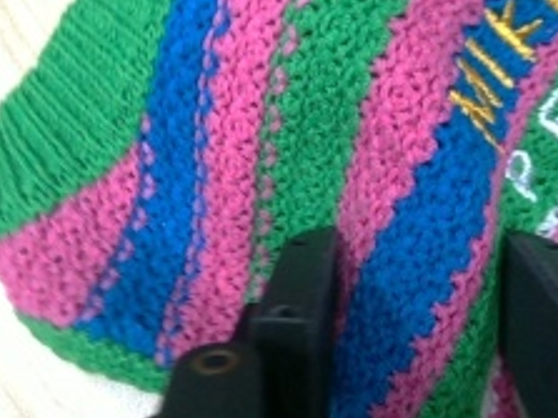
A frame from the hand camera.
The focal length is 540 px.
Say whether point x=41, y=401 is located less than 20 cm from the camera that shot this. Answer: Yes.
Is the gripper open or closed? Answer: The gripper looks open, with a gap between its two dark fingers.
The spot near x=534, y=83 to point x=23, y=178, how far, in centimeters? Tell me briefly. Answer: Straight line: 9.4 cm.
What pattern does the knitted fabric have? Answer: Green, pink and blue stripes
How much distance separates the camera from the spot near x=534, y=83, in centimeters? Tell me briefly. Answer: It's roughly 9.0 cm from the lens.
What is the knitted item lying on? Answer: A pale, light-coloured surface
how far away is point x=41, y=401 from point x=286, y=86
(in centimeters) Tell me briefly. Answer: 8.9 cm or so.
